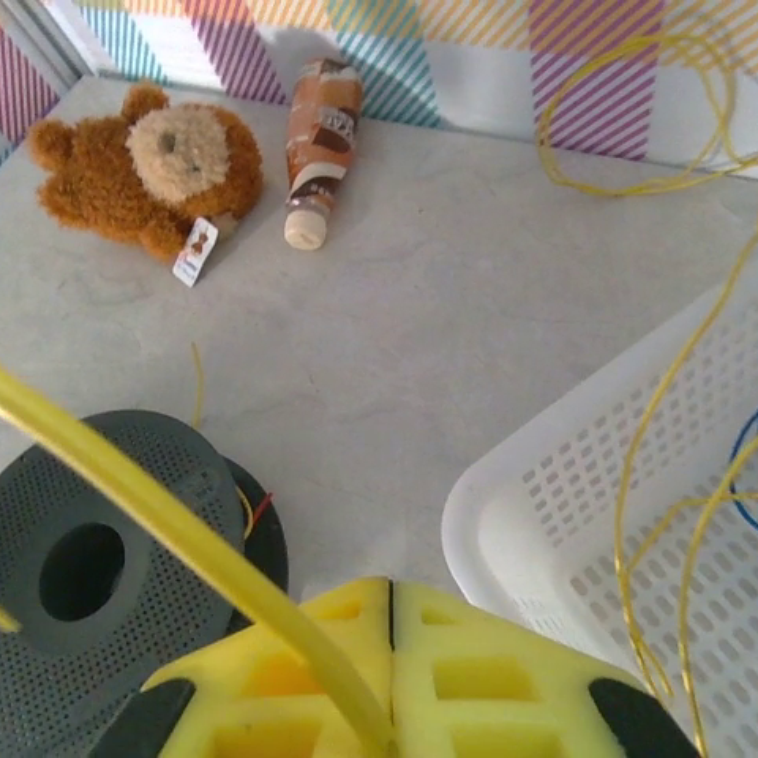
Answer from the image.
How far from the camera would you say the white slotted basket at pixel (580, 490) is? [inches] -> 12.2
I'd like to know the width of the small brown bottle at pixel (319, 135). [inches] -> 2.1
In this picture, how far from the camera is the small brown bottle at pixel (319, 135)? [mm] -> 497
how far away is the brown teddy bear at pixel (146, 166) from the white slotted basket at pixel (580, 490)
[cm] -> 40.6
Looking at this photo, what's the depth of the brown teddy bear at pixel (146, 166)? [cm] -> 49.0
